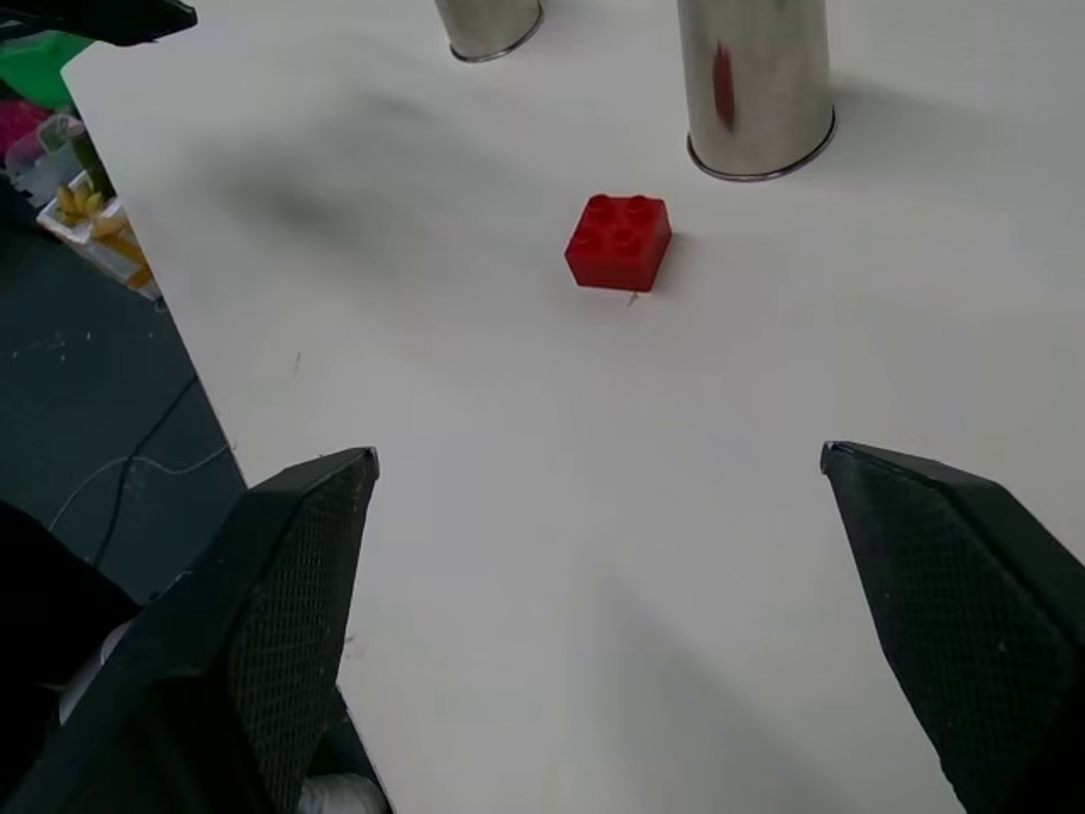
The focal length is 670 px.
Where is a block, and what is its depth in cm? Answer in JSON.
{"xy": [619, 241], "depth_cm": 24.5}
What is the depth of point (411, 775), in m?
0.191
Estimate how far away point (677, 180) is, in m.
0.283
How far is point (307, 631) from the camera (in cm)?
7.3
